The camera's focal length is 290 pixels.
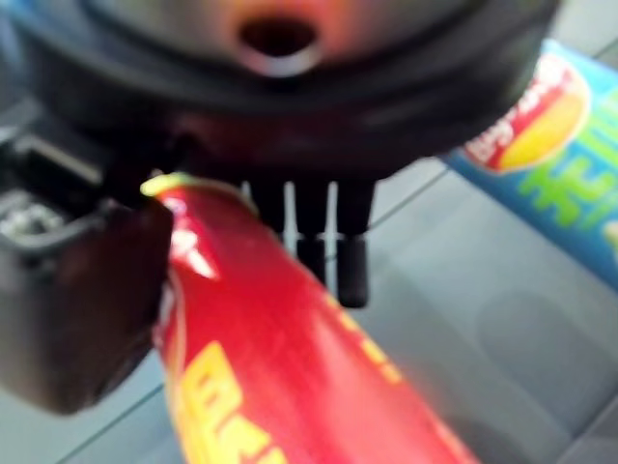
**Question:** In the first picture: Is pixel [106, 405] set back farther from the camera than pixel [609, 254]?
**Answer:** Yes.

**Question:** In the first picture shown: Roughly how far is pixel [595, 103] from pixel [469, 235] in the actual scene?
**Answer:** 13.8 cm.

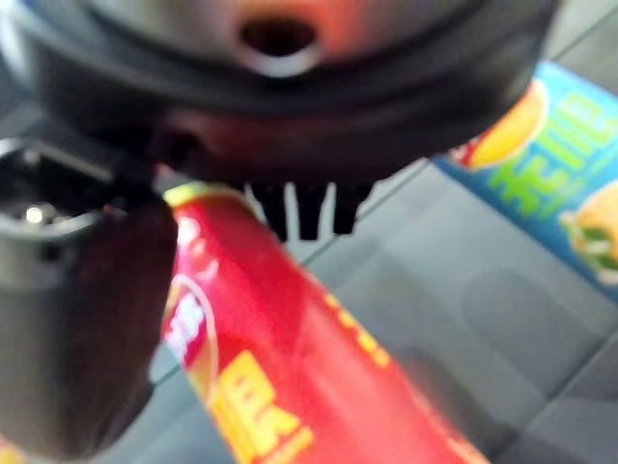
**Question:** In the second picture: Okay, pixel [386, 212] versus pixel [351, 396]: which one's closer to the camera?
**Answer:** Pixel [351, 396].

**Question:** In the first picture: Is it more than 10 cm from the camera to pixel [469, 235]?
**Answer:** Yes.

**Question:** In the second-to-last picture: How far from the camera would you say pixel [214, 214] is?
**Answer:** 9.1 cm.

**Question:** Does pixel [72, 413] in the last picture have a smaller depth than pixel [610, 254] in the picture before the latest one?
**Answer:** Yes.

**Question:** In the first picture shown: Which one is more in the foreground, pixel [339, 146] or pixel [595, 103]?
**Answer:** Pixel [339, 146].

